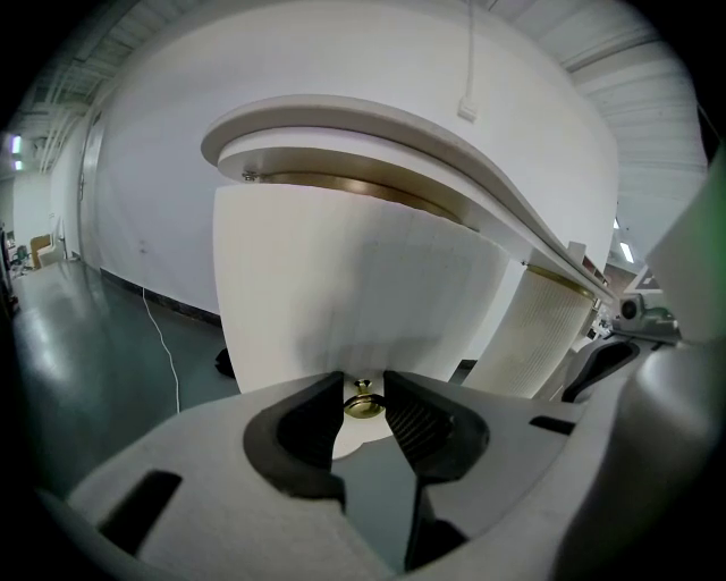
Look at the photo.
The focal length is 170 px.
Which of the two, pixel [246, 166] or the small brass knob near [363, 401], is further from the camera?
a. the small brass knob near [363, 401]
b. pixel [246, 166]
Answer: b.
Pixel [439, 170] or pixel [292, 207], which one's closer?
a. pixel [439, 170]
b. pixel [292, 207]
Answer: b.
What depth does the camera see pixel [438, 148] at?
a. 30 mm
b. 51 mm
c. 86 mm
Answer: c.
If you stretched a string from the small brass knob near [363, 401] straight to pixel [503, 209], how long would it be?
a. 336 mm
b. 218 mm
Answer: b.
